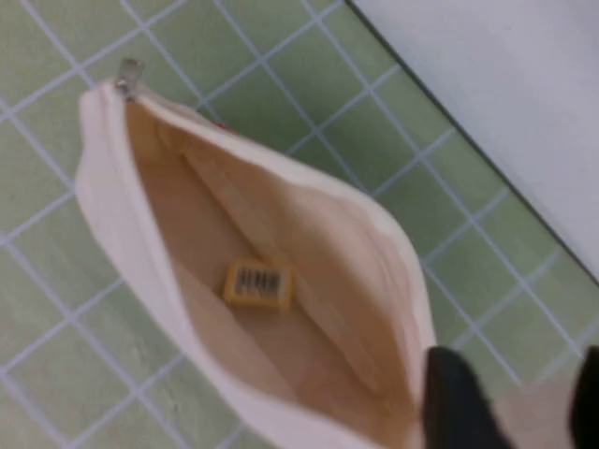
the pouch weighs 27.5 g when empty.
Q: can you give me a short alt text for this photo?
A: an open pale zip pouch with a small yellowish block inside, lying on a green surface with a light grid.
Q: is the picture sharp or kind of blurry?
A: it's pretty blurry, so fine details like any markings can't be made out.
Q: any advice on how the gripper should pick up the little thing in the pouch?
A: come in from above through the opening and pinch it gently by its sides, without snagging the fabric edges.
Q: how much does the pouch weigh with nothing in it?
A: it weighs 27.5 g when empty.
Q: Taking 6.7 inches as the threshold, is the point at (257, 283) beyond it from the camera?
A: Yes
